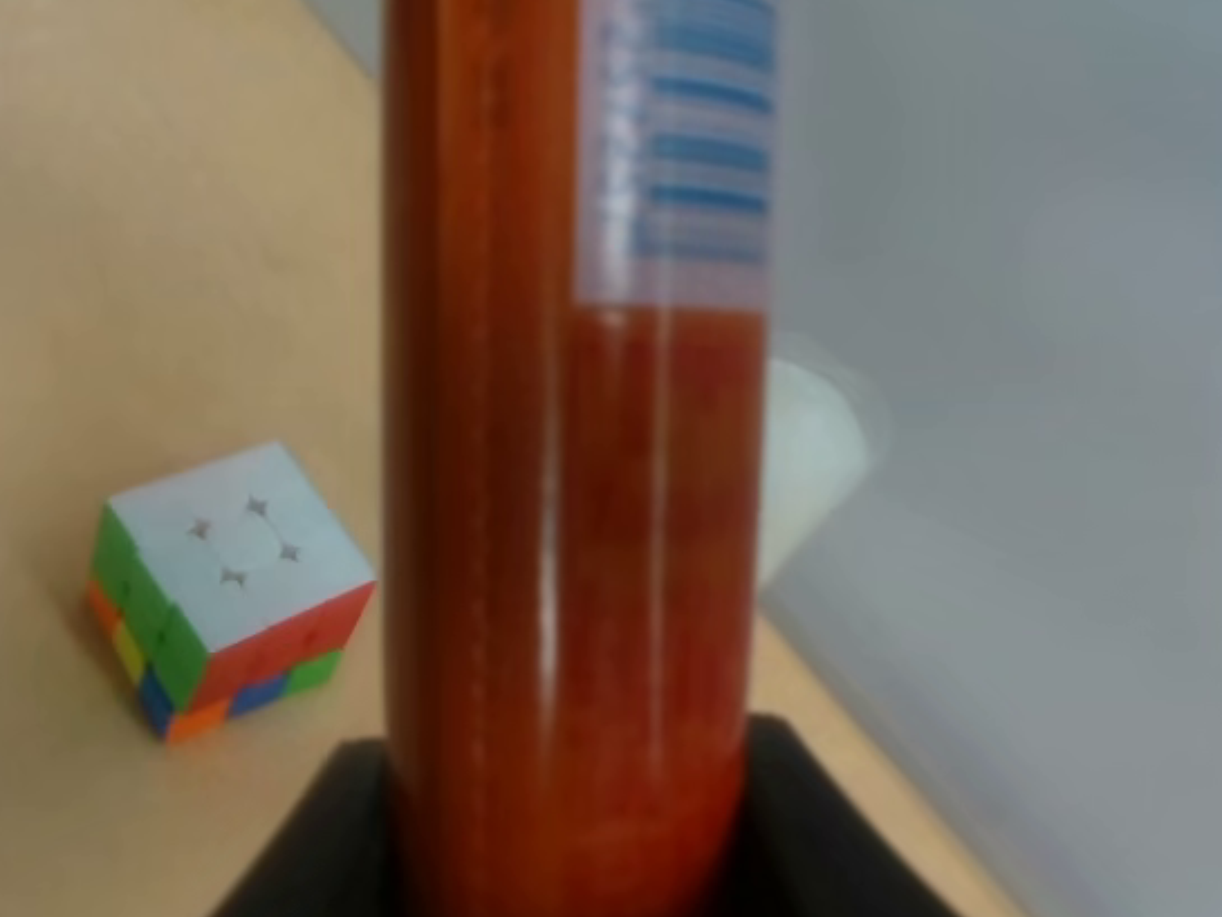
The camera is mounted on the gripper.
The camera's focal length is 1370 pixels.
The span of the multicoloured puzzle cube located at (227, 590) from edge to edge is 7.6 centimeters.
